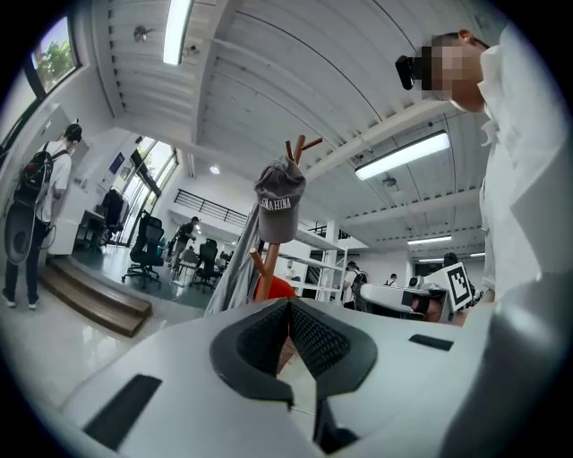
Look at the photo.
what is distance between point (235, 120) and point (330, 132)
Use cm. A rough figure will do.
133cm
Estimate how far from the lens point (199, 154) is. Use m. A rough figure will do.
1.92m
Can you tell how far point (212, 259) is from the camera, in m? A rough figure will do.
2.59m
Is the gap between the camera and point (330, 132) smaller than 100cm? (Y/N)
N
